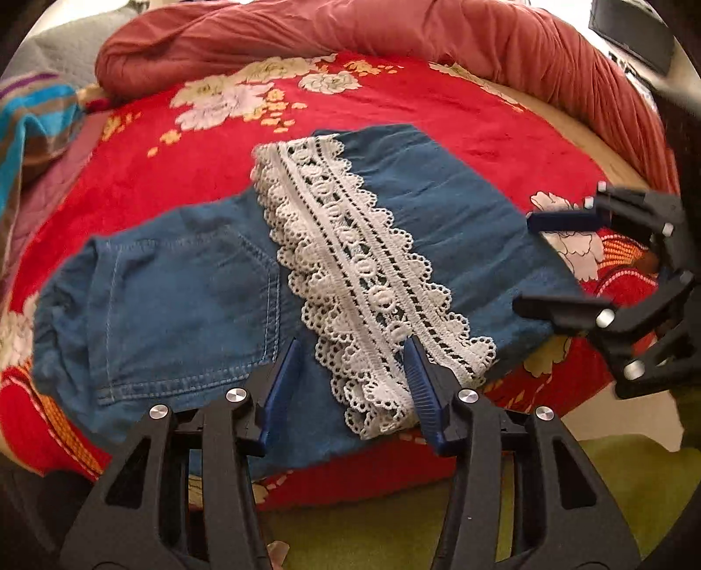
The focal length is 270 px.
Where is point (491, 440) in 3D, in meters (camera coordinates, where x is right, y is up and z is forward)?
(0.037, -0.042, 0.054)

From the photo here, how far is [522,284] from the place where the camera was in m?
0.138

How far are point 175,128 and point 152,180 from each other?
0.138 metres

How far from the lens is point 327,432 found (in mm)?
105

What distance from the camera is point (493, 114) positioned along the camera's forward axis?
32.3 cm

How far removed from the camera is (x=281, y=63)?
0.420 m

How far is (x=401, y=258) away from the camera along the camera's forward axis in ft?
0.471

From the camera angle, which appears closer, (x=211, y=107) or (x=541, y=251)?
(x=541, y=251)

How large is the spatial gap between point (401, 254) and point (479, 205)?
0.078m

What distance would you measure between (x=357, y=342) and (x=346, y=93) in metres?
0.379

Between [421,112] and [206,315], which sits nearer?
[206,315]

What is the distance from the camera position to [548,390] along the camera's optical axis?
0.129 m

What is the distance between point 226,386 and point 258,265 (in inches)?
2.66

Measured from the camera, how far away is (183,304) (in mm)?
125

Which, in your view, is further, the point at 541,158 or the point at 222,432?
the point at 541,158

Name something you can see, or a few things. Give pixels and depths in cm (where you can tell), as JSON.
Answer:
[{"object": "white lace hem band", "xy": [341, 261]}, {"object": "red floral plush blanket", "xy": [460, 127], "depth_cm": 29.0}, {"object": "rolled rust-red quilt", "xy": [350, 31]}]

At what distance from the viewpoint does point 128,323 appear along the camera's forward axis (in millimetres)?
102

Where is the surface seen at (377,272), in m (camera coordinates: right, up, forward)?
(0.014, 0.004, 0.136)
